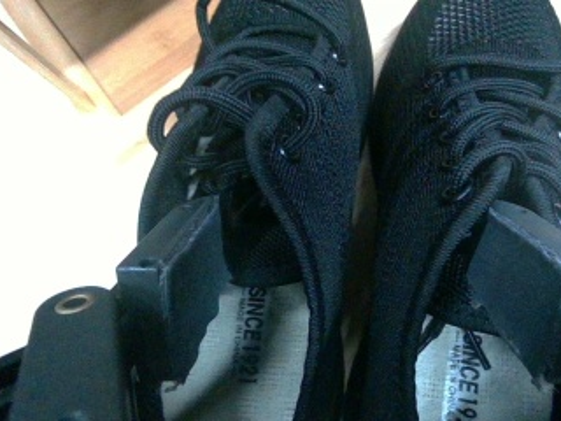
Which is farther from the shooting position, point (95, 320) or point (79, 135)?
point (79, 135)

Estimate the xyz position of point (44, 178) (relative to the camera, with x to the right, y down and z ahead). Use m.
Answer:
(-0.146, -0.020, 0.248)

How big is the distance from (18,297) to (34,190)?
0.212 ft

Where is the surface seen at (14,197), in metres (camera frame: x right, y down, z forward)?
(-0.163, -0.008, 0.248)

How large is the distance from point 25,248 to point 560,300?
0.869 feet

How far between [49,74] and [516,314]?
0.238 meters

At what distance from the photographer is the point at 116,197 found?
237 mm

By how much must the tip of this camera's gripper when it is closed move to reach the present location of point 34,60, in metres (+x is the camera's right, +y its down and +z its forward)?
(-0.142, -0.083, 0.088)

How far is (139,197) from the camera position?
234 mm

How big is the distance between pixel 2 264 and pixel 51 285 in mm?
36

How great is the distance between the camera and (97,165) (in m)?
0.245

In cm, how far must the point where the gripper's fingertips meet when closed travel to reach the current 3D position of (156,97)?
17.5

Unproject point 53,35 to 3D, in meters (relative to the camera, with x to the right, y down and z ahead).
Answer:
(-0.153, -0.118, 0.270)

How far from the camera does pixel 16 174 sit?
252 millimetres

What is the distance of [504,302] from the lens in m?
0.082

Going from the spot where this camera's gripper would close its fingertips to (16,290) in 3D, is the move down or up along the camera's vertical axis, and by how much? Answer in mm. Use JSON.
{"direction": "down", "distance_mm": 38}

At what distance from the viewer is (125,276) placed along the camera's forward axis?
0.071 meters

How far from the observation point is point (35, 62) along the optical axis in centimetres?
20.1

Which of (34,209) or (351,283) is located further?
(34,209)

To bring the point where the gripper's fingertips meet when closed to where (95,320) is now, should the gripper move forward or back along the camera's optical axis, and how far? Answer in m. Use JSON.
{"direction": "back", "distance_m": 0.047}

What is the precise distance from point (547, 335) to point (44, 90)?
306 millimetres

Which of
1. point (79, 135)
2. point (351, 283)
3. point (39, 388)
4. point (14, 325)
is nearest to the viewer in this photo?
point (39, 388)

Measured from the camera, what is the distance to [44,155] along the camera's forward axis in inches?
9.96

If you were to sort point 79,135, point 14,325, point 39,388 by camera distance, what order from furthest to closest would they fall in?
point 79,135
point 14,325
point 39,388

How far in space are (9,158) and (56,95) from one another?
0.050 meters

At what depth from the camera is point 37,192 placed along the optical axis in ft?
0.809

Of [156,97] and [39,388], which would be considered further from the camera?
[156,97]
